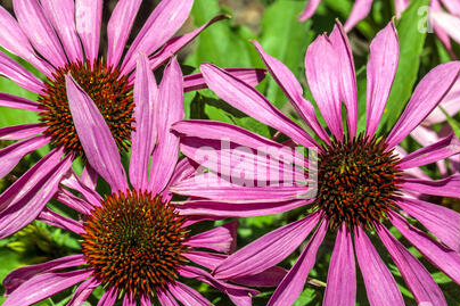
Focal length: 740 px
[INFO] width (the flower disk florets at (134, 242)): 31 millimetres.
[INFO] the drooping pink petal at (142, 124) maximum length: 40 millimetres.
[INFO] d(the pink coneflower at (346, 187), the drooping pink petal at (142, 124)): 65 millimetres.
[INFO] depth at the pink coneflower at (346, 187): 228 millimetres.
